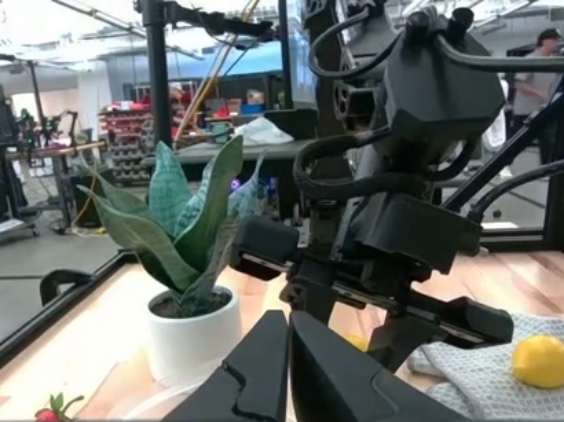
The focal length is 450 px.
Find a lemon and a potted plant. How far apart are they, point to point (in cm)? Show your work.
Lemon: at (542, 359), depth ≈ 35.3 cm
Potted plant: at (176, 231), depth ≈ 40.4 cm
Difference in the image plane ≈ 31.8 cm
Depth difference = 40.4 − 35.3 = 5.1 cm
Straight-line distance = √(difference in the image plane² + depth difference²) = √(31.8² + 5.1²) = 32.2 cm
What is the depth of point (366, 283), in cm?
26.6
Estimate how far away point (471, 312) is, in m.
0.28
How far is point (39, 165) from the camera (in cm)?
403.2
